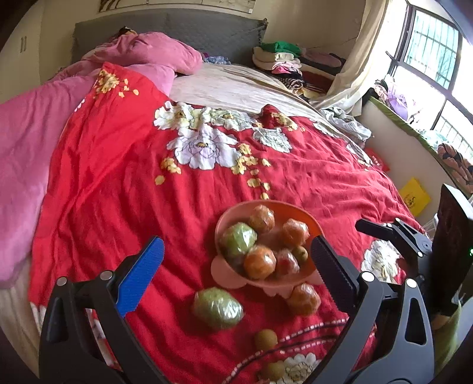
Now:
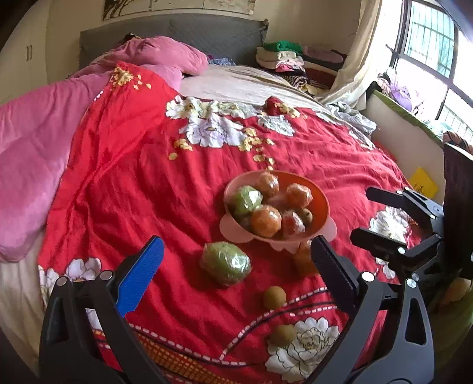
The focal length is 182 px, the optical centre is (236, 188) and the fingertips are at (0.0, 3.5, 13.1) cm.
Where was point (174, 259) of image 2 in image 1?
[165, 305]
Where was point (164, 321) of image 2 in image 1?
[160, 364]
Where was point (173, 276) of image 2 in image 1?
[166, 324]
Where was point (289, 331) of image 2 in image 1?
[279, 367]
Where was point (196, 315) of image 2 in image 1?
[190, 358]
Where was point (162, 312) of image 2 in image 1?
[158, 355]
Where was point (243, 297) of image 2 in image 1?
[235, 339]
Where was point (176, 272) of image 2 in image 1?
[169, 319]
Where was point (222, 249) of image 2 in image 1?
[214, 300]
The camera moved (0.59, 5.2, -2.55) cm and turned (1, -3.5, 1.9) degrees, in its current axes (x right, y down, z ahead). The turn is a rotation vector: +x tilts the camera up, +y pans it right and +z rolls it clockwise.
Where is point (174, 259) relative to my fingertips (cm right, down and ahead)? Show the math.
In image 1: (165, 305)
Lens distortion: too large to triangulate
Depth: about 18.7 cm
Right of the camera: about -7.0 cm
Down from the camera: about 8.0 cm
Offset = (right, down, depth) - fingertips = (-7.0, 8.0, 18.7) - (0.0, 3.5, 13.1) = (-7.0, 4.5, 5.6) cm
Would the fingertips close on that exact spot? no
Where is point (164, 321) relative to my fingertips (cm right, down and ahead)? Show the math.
In image 1: (160, 364)
Lens distortion: too large to triangulate
Depth: about 13.2 cm
Right of the camera: about -7.0 cm
Down from the camera: about 12.9 cm
Offset = (right, down, depth) - fingertips = (-7.0, 12.9, 13.2) - (0.0, 3.5, 13.1) = (-7.0, 9.4, 0.1) cm
Would the fingertips close on that exact spot? no
